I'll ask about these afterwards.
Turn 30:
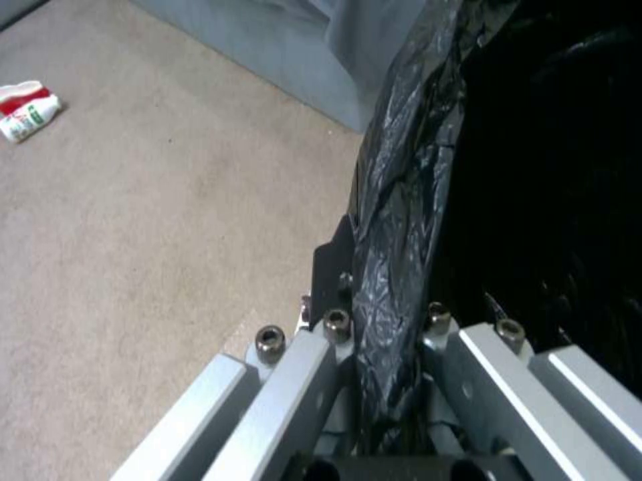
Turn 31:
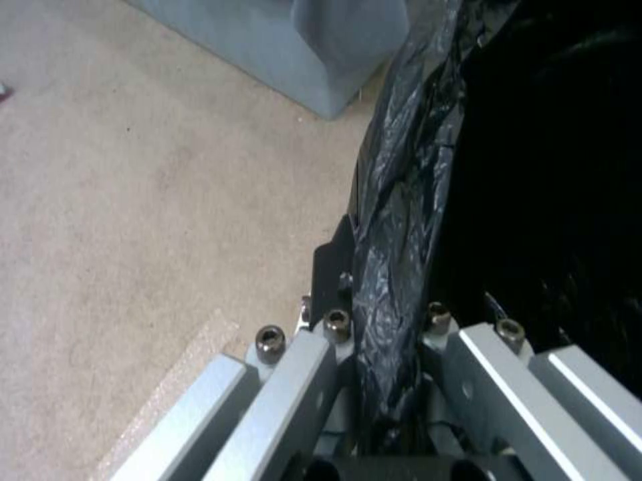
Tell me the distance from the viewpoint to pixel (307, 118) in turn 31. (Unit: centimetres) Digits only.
63.5

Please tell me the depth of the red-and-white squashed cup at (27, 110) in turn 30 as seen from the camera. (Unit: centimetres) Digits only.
84.1

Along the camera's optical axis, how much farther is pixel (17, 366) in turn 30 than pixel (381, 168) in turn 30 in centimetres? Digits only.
40.7

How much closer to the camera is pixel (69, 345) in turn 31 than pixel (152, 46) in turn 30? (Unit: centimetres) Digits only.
49.7

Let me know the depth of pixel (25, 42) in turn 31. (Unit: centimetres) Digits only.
92.3

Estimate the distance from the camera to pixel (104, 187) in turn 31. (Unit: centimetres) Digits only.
62.4

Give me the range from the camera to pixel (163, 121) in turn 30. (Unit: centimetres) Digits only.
79.0

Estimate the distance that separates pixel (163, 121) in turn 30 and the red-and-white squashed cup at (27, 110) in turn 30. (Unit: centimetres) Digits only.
38.5

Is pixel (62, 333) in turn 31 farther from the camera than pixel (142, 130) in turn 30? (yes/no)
No.

